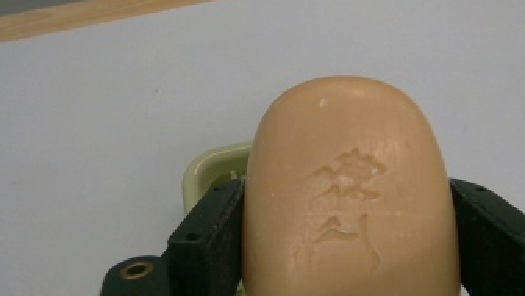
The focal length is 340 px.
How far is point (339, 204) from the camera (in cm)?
7.7
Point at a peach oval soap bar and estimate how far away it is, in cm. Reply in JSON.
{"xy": [352, 251], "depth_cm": 7.4}
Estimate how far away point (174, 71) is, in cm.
24.3
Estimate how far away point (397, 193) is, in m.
0.079
